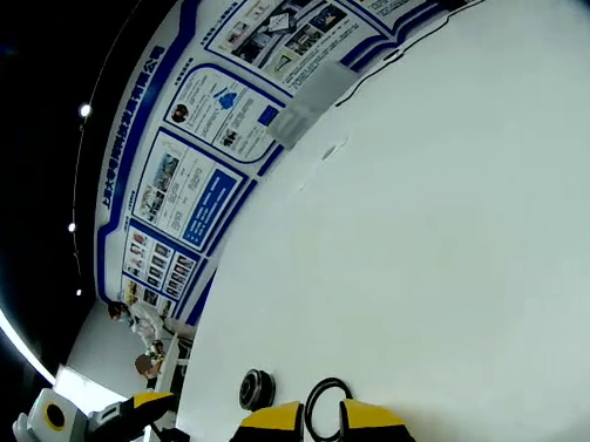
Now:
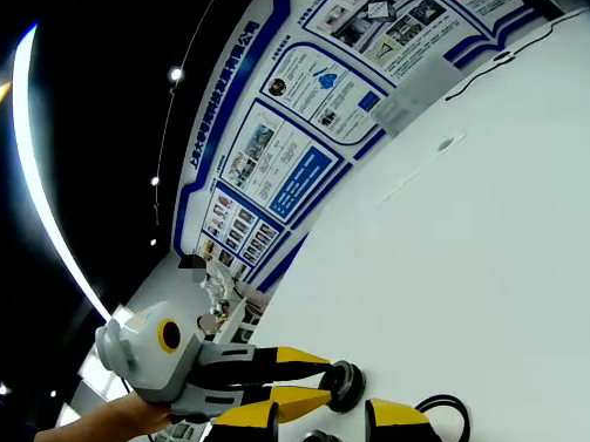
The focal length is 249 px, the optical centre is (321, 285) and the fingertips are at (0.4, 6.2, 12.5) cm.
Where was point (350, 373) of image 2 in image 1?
[259, 378]
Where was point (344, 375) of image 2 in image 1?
[254, 381]
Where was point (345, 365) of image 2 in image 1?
[254, 372]
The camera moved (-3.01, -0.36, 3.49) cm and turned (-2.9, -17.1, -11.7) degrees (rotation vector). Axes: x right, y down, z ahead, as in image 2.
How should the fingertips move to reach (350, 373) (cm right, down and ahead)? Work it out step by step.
Match in image 1: (259, 378)
Lens distortion: too large to triangulate
Depth ≈ 18.7 cm
Right of the camera ≈ 2.3 cm
Down from the camera ≈ 7.0 cm
Offset = (right, down, depth) − fingertips = (2.3, 7.0, 18.7) − (0.4, 6.2, 12.5) = (1.9, 0.8, 6.2) cm
Between the fingers? no
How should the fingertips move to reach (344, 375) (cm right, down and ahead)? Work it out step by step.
Match in image 1: (254, 381)
Lens distortion: too large to triangulate
Depth ≈ 19.0 cm
Right of the camera ≈ 1.8 cm
Down from the camera ≈ 7.2 cm
Offset = (right, down, depth) − fingertips = (1.8, 7.2, 19.0) − (0.4, 6.2, 12.5) = (1.4, 1.0, 6.5) cm
Between the fingers? no
